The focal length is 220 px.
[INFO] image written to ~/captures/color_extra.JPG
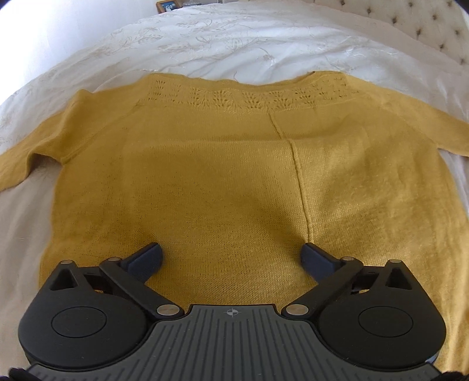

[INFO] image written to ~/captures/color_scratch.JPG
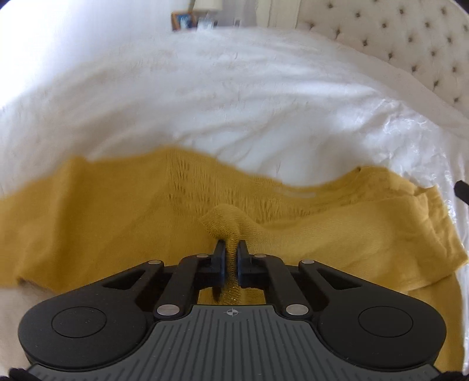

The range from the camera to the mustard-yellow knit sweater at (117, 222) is 16 centimeters.
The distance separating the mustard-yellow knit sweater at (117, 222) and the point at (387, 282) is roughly 23 centimeters.
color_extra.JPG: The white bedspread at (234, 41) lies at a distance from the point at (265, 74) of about 14 centimeters.
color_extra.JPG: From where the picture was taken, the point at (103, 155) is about 16 centimeters away.
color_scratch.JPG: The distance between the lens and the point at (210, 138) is 25 centimeters.
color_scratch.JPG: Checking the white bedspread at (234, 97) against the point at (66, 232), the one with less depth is the point at (66, 232).
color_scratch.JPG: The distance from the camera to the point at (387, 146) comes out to 30 centimeters.
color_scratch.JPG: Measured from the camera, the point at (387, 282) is 14 centimeters away.
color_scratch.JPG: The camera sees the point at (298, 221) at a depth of 18 centimeters.
